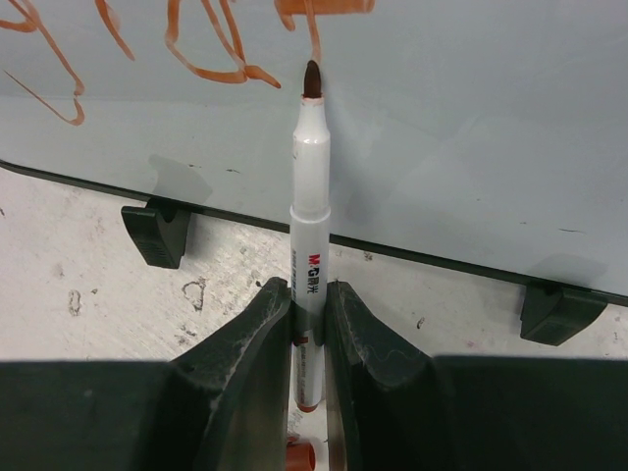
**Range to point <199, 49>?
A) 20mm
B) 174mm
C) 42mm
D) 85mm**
D)

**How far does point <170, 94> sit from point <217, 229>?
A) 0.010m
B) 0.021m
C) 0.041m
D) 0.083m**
D)

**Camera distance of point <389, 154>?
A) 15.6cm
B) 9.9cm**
B)

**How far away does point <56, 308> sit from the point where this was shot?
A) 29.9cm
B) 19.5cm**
B)

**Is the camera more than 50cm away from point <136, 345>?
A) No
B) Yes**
A)

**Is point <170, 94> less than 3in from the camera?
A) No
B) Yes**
A)

